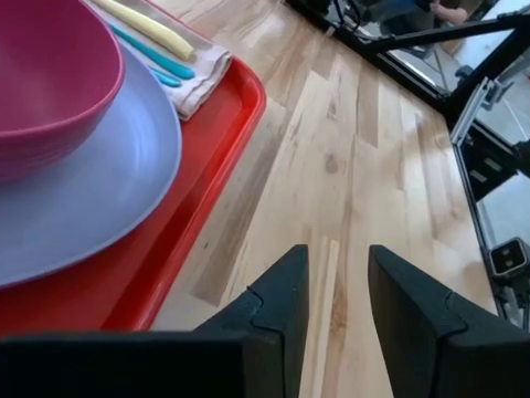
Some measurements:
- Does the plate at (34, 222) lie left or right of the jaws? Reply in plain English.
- Left, no doubt.
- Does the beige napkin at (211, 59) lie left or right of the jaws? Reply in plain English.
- Left, no doubt.
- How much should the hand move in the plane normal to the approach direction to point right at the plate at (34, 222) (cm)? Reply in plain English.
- In the gripper's frame, pointing the fingers straight at the plate at (34, 222) calls for a shift of 17.3 centimeters left and 2.7 centimeters down.
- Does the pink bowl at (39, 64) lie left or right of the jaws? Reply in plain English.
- Left, no doubt.
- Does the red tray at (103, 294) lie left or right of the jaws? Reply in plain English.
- Left, no doubt.
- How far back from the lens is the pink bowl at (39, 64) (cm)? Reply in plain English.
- The pink bowl at (39, 64) sits about 23.2 centimeters away.
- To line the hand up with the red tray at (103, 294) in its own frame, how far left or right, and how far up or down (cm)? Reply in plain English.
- Aligning the claw with the red tray at (103, 294) in the tool frame takes 13.2 centimeters left and 6.7 centimeters down.
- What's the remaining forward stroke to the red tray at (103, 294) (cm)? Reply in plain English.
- 8.0 centimeters in the pointing direction.
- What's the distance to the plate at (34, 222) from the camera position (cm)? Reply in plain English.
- Its depth is about 20.8 centimeters.
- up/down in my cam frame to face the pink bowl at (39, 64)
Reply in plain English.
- Needs to go up.
